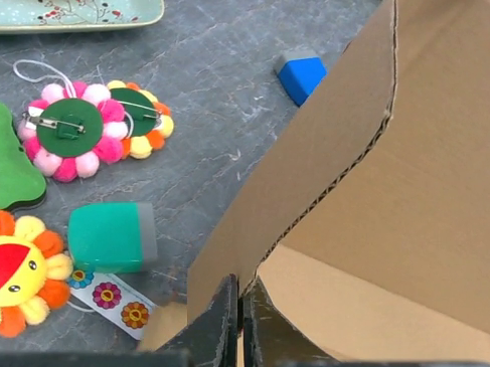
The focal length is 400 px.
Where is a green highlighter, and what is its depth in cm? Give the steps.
Location: (112, 235)
Edges: (68, 237), (155, 237)
Apparent size = 155 − 68 = 87 px
Physical size ≈ 5.1 cm
Depth = focal length × physical size / apparent size = 400 × 5.1 / 87 = 23.4 cm
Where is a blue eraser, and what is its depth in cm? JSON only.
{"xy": [299, 69], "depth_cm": 36.7}
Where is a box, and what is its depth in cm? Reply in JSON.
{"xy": [395, 223], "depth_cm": 24.1}
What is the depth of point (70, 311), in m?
0.238
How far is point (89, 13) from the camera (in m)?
0.309
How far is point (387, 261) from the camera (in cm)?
27.3
